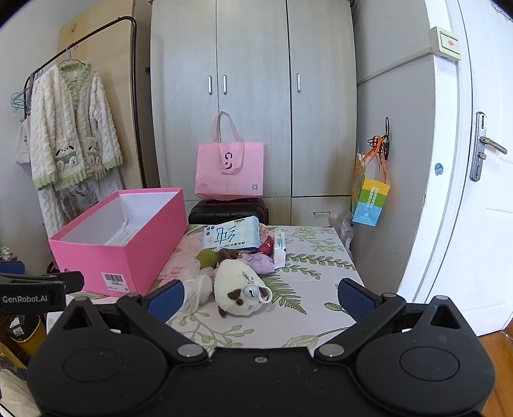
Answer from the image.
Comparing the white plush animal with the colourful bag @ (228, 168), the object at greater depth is the colourful bag.
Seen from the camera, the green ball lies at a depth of 42.7 cm.
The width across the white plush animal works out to 7.4 cm.
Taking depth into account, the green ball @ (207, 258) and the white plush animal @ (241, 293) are 13.4 cm apart.
